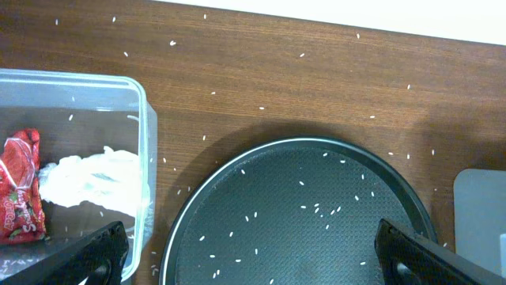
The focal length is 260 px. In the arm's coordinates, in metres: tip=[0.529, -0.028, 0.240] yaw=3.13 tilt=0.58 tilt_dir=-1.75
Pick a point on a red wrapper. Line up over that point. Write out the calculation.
Red wrapper: pixel (21, 214)
Going straight down, the gripper lands at: (231, 190)
Gap right in the image ≈ -0.240 m
Gap up in the image ≈ -0.028 m
Image right, in the arm's axes = (cos(yaw), sin(yaw)) = (cos(3.13), sin(3.13)) = (-1.000, 0.012)
Image up, in the arm's axes = (-sin(yaw), cos(yaw)) = (-0.012, -1.000)
Move = gap right × image right + gap up × image up = -0.240 × (-1.000, 0.012) + (-0.028) × (-0.012, -1.000) = (0.240, 0.025) m
Target = tip + move = (0.529, -0.028) + (0.240, 0.025) = (0.769, -0.003) m
Distance to move = √(0.240² + 0.025²) = 0.241 m
Already lined up (within 0.02 m)? 0.241 ≥ 0.02, so no
